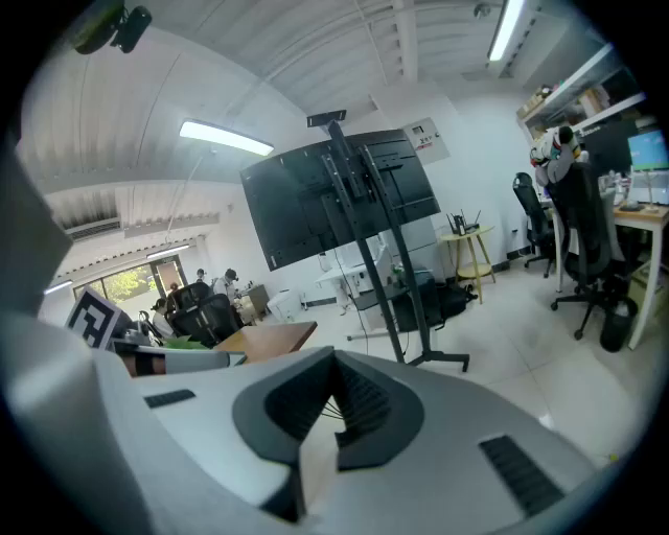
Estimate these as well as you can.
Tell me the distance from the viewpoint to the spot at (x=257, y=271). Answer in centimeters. approx. 344.5 cm
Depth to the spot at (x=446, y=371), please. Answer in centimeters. approx. 83.1 cm
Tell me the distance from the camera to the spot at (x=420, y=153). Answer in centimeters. approx. 161.3 cm
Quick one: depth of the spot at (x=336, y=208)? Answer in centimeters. approx. 86.5 cm
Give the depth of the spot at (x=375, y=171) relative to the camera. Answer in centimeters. approx. 77.3 cm
